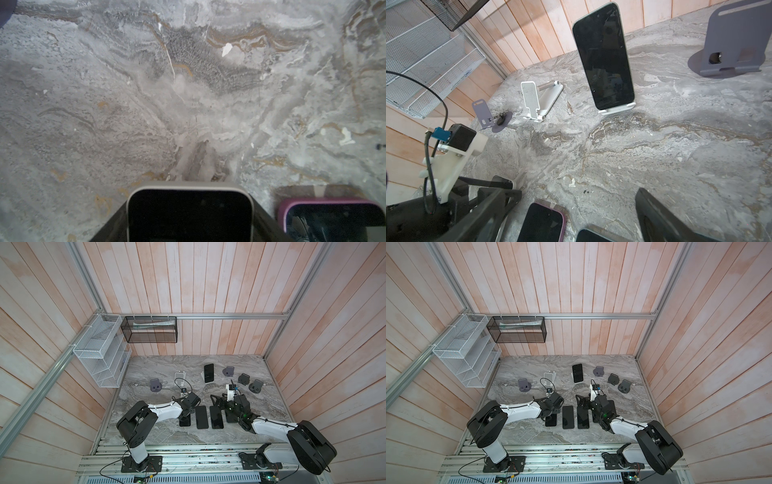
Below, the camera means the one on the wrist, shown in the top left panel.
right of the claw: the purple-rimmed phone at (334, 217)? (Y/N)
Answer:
Y.
